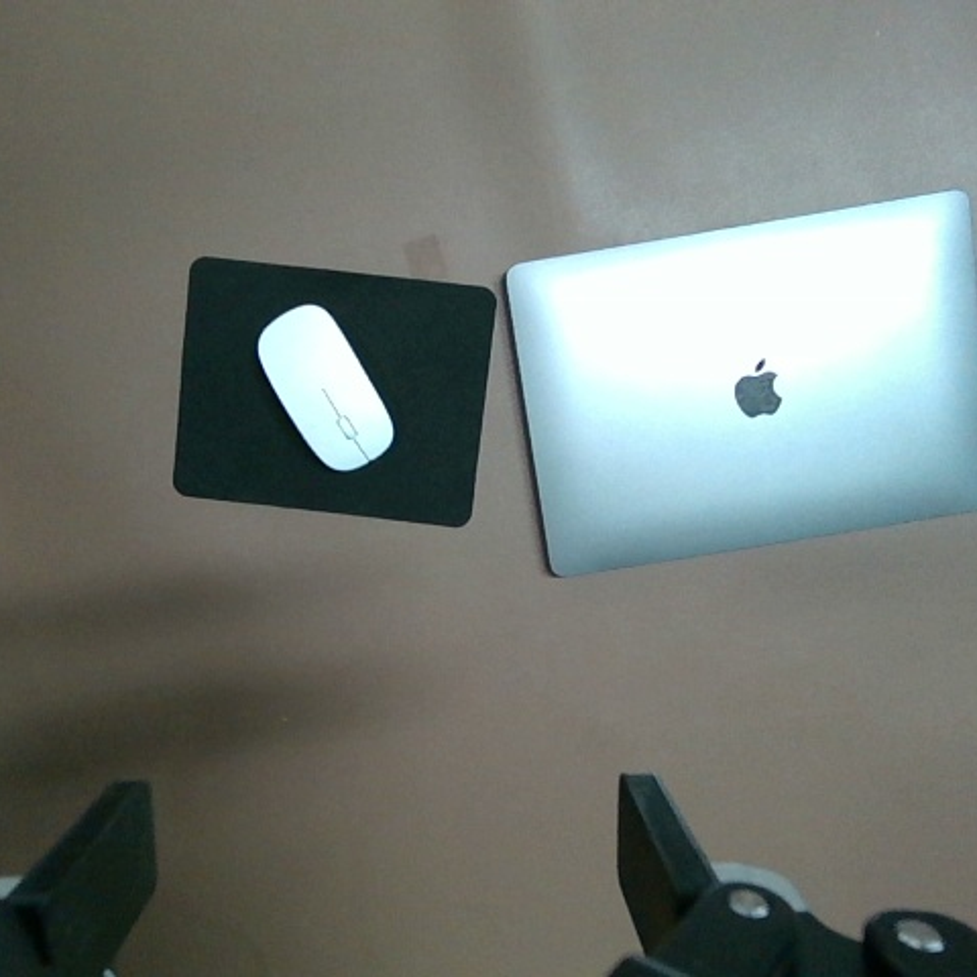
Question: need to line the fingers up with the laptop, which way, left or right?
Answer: I'd say right.

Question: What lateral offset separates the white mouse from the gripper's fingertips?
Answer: It comes to 68 mm left.

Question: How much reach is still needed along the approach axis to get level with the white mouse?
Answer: 354 mm forward.

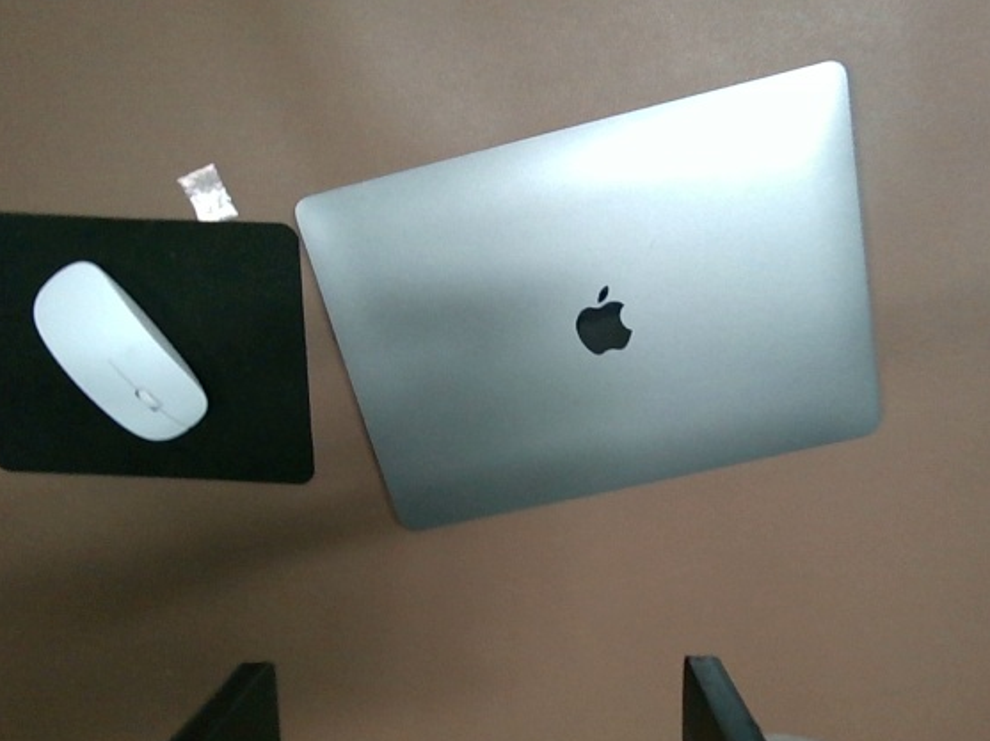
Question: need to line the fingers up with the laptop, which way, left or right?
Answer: I'd say right.

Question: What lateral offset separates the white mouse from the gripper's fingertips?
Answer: It comes to 231 mm left.

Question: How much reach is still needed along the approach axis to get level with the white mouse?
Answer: 233 mm forward.

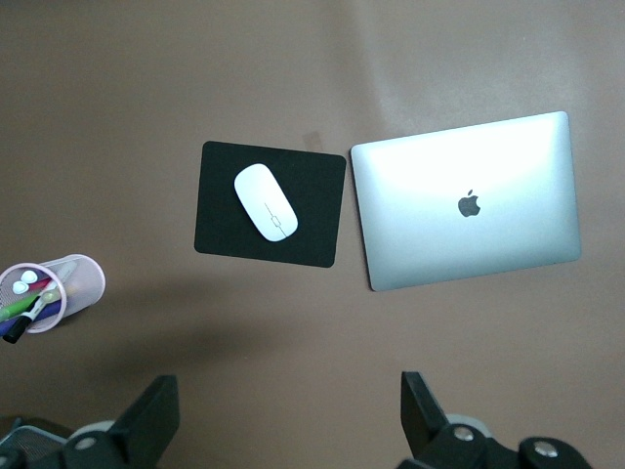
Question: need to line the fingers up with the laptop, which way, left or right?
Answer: I'd say right.

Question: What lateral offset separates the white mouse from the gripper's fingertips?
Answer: It comes to 56 mm left.

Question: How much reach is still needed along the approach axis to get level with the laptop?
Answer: 373 mm forward.

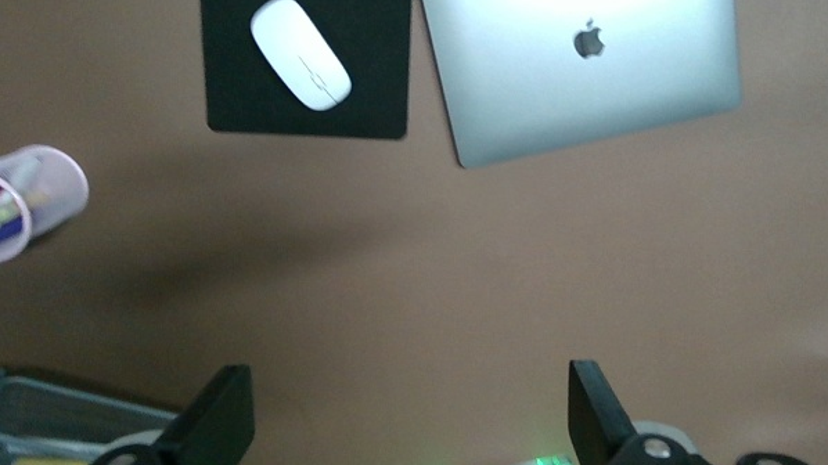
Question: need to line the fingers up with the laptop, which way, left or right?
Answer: I'd say right.

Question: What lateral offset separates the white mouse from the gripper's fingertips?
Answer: It comes to 137 mm left.

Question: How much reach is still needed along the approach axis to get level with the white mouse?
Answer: 362 mm forward.

